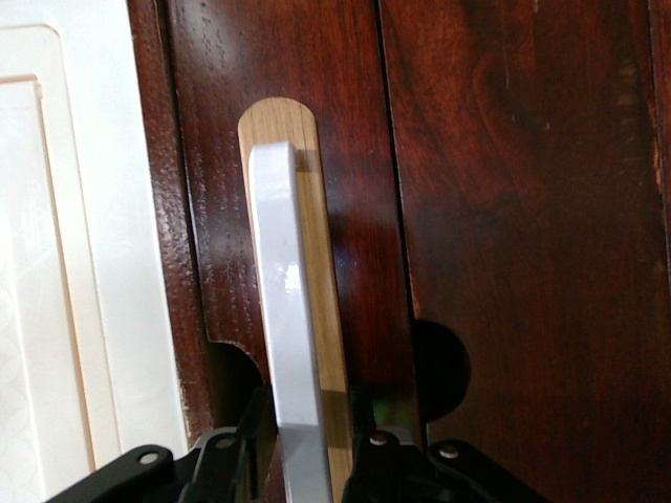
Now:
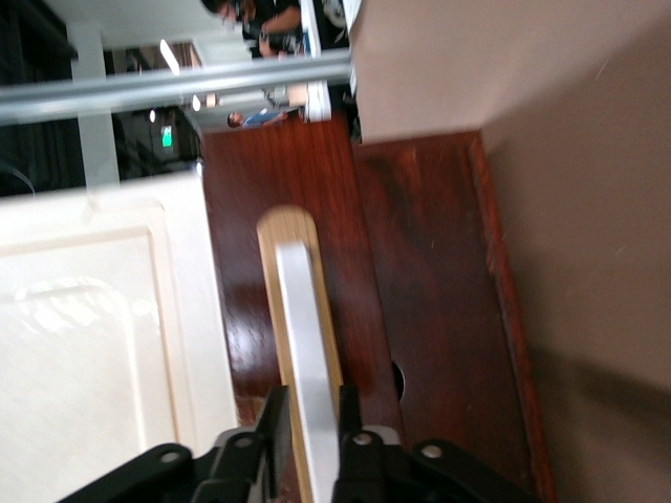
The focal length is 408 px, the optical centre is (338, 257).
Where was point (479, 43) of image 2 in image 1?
out of view
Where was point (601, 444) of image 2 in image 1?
out of view
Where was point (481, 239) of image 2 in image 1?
[647, 118]
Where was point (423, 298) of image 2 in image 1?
[519, 224]
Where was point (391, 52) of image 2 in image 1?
out of view
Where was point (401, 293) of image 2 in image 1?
[478, 214]
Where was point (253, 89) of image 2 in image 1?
out of view
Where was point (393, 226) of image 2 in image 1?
[475, 87]
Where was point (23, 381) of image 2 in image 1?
out of view
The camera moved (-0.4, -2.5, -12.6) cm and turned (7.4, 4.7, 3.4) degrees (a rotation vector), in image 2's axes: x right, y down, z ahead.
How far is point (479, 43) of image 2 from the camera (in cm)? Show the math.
In image 1: out of view, so can't triangulate
Estimated depth ~ 28.5 cm
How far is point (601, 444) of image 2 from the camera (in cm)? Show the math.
In image 1: out of view, so can't triangulate
Estimated depth ~ 22.6 cm
